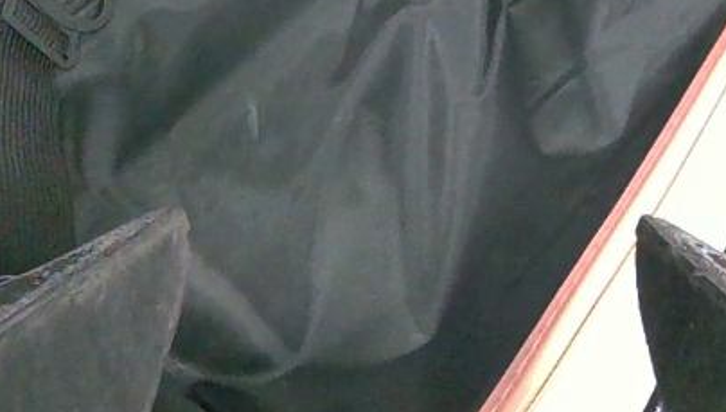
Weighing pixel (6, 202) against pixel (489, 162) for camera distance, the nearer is pixel (6, 202).
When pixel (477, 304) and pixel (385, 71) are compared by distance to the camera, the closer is pixel (477, 304).
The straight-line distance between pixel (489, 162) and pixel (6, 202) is 7.5 inches.
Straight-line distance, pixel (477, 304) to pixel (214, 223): 4.1 inches.
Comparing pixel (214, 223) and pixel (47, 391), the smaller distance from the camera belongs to pixel (47, 391).
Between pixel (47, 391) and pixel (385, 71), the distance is 10.2 inches.
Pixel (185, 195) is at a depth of 11.9 inches.
